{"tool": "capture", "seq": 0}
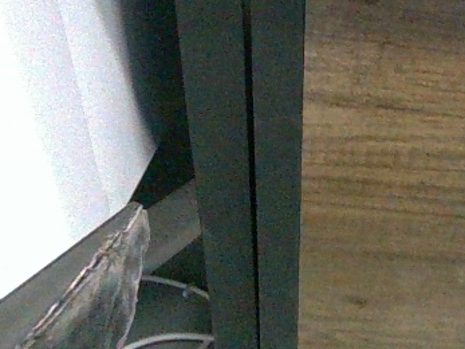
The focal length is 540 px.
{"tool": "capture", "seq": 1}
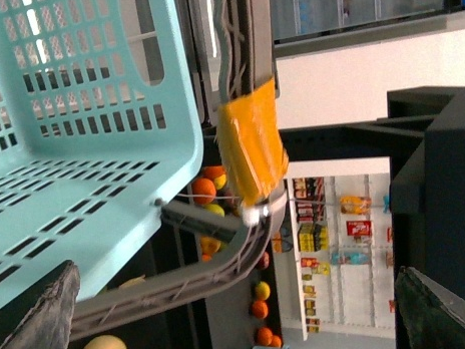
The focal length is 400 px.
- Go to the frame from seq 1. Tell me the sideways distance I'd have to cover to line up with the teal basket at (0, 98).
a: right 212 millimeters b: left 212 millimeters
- b
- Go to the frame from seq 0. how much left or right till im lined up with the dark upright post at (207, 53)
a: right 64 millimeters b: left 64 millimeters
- b
